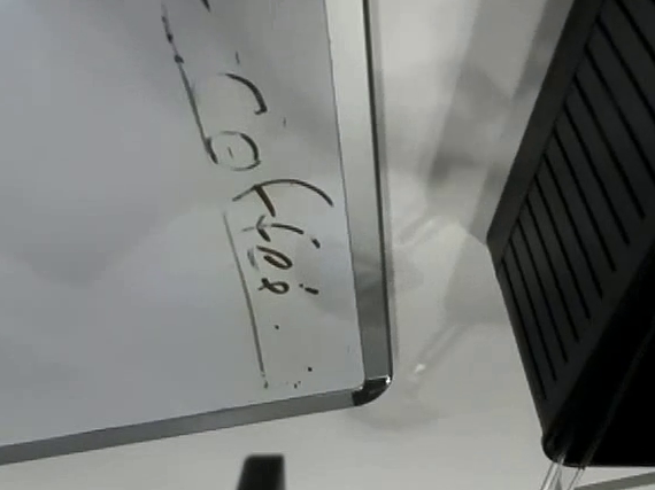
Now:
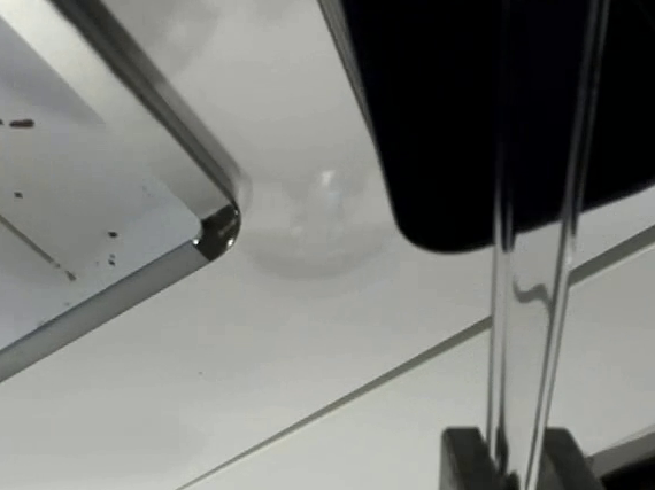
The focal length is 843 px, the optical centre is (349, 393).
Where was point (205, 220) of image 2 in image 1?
[367, 381]
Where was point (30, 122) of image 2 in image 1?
[316, 291]
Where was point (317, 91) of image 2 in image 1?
[472, 330]
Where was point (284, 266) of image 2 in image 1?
[383, 424]
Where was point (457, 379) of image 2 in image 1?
out of view
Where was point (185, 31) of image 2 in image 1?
[427, 275]
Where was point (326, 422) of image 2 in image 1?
out of view
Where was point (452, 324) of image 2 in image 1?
out of view
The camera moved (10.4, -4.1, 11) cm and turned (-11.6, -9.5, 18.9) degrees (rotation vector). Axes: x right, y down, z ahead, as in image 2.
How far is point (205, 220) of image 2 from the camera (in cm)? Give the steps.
Same point in image 1: (367, 381)
Lens distortion: small
Corrected for the turn = (367, 381) rotated by (11.6, 9.5, -18.9) degrees = (475, 179)
Disparity in x = 475 − 205 = 270 px
Pixels from centre = 475 − 349 = 126 px
Depth = (focal length × move right − pixels from centre × move ahead) ÷ disparity = (843 × 10.4 − 126 × 11) ÷ 270 = (8767.2 − 1386) ÷ 270 = 7381.2 ÷ 270 = 27.3 cm
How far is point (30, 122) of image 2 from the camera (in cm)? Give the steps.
Same point in image 1: (316, 291)
Lens distortion: small
Corrected for the turn = (316, 291) rotated by (11.6, 9.5, -18.9) degrees = (394, 107)
Disparity in x = 394 − 30 = 364 px
Pixels from centre = 394 − 349 = 45 px
Depth = (focal length × move right − pixels from centre × move ahead) ÷ disparity = (843 × 10.4 − 45 × 11) ÷ 364 = (8767.2 − 495) ÷ 364 = 8272.2 ÷ 364 = 22.7 cm
